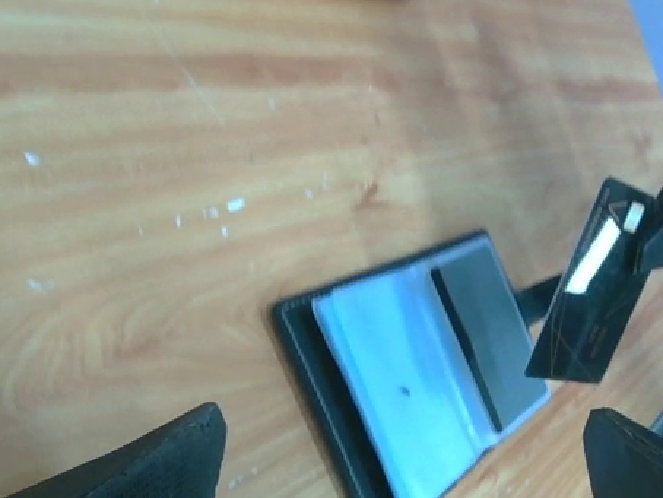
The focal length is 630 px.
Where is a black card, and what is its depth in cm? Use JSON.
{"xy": [600, 281], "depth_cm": 26.2}
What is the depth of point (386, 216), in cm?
30.3
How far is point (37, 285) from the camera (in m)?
0.184
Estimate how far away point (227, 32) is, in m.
0.258
